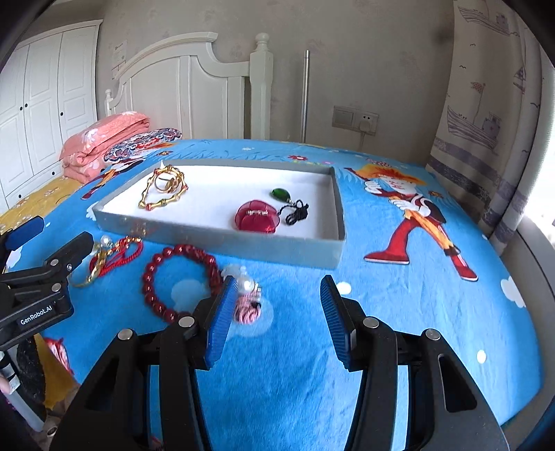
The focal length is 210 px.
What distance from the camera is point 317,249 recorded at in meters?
0.168

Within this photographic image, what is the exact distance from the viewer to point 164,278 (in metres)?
0.166

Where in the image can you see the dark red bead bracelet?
(180, 281)

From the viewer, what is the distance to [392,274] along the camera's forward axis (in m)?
0.176

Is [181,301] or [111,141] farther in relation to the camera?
[111,141]

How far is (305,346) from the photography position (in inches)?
4.93

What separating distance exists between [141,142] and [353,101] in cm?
84.1

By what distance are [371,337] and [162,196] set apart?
307 millimetres

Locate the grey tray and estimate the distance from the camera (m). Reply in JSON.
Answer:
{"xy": [215, 239], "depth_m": 0.179}

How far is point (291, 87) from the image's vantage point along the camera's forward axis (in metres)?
0.738

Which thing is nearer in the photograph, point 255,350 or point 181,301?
point 255,350

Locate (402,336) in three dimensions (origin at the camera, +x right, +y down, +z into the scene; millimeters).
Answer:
(51, 44, 69)

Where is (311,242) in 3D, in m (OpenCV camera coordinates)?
(0.025, 0.010, 0.164)

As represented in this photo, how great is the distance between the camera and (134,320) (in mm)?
127

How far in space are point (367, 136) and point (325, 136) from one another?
0.565 feet

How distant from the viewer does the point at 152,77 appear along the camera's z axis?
0.876 metres

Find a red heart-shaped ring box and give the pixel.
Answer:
(257, 216)

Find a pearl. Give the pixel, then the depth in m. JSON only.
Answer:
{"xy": [247, 298], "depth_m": 0.139}

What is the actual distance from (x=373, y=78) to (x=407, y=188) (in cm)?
55.8

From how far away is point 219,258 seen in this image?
0.188 m

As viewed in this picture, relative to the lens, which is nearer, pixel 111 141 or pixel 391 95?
pixel 391 95
